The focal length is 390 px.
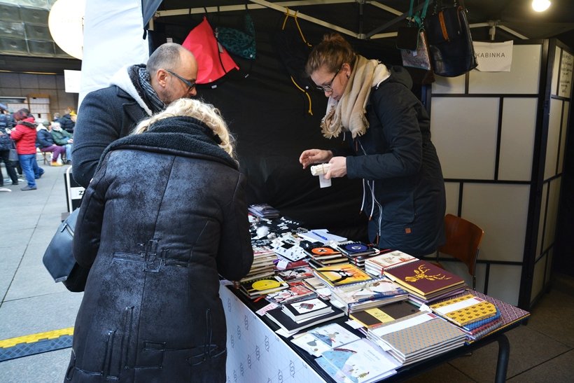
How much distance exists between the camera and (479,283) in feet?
10.8

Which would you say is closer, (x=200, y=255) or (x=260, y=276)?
(x=200, y=255)

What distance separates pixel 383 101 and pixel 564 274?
3371mm

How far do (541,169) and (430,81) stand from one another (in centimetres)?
108

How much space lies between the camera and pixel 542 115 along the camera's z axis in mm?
2963

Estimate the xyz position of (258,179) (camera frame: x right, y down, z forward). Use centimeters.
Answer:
(-20, -9, 281)

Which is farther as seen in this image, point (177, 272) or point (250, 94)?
point (250, 94)

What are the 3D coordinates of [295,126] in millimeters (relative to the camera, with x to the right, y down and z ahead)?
(60, -488, 2924)

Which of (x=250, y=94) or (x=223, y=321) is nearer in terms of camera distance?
(x=223, y=321)

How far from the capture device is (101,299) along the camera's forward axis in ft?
3.59

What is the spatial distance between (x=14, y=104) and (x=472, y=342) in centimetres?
1879

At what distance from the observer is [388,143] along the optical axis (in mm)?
1893

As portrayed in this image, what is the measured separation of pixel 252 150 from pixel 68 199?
9.75 feet

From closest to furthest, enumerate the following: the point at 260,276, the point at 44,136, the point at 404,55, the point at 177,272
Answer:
the point at 177,272 → the point at 260,276 → the point at 404,55 → the point at 44,136

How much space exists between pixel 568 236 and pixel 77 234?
4.16 metres

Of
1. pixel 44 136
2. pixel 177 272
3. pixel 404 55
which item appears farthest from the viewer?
pixel 44 136

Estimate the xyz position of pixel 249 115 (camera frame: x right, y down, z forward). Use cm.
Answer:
(-26, -53, 276)

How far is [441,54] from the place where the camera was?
2385 millimetres

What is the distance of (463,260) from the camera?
8.34 feet

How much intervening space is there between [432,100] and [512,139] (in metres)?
0.70

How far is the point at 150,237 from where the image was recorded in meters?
1.09

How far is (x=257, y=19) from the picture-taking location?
104 inches

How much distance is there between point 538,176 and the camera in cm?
301
